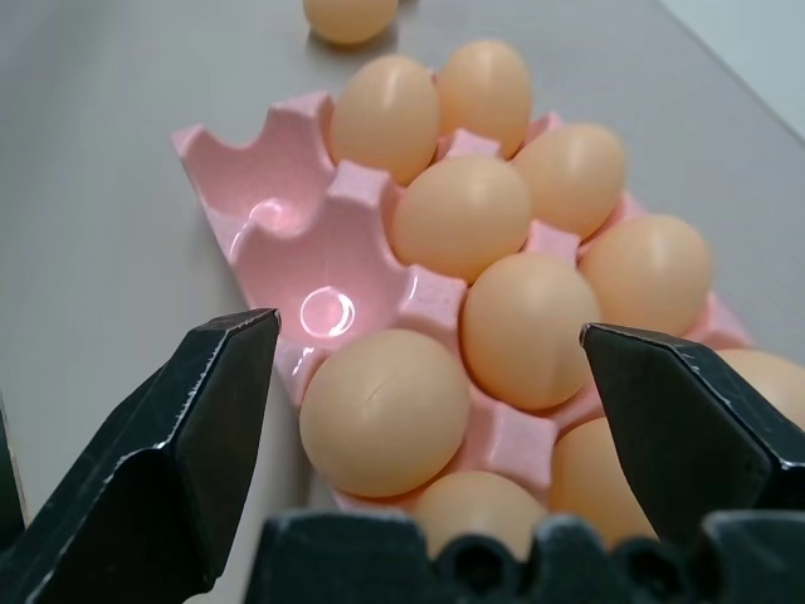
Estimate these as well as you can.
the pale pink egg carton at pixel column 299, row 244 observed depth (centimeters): 16.0
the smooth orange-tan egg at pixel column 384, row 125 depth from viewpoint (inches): 6.6
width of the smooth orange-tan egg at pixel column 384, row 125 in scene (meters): 0.037
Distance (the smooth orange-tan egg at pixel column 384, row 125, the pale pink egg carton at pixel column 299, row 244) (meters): 0.049
